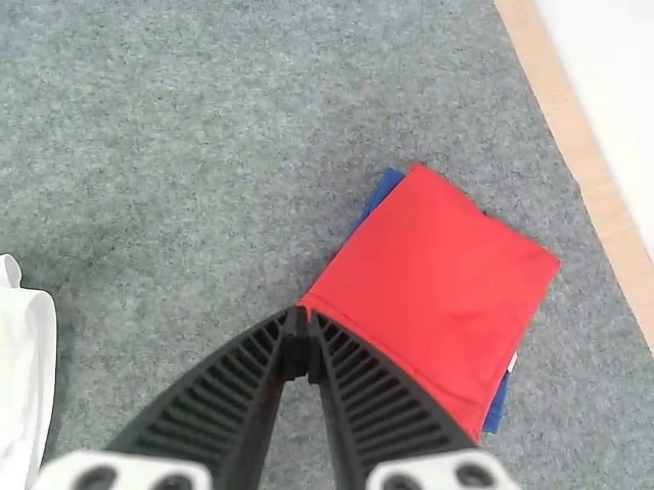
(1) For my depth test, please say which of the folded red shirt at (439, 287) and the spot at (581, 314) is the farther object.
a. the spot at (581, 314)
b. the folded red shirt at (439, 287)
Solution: a. the spot at (581, 314)
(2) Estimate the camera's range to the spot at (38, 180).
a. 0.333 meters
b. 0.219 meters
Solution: a. 0.333 meters
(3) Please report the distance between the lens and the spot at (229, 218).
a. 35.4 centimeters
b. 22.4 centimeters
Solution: a. 35.4 centimeters
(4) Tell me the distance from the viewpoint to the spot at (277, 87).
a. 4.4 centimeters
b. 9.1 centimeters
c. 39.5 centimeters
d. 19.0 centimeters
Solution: c. 39.5 centimeters
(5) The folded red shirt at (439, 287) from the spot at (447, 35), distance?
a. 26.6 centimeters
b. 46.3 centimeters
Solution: a. 26.6 centimeters
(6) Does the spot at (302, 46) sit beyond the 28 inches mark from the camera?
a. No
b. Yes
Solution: a. No
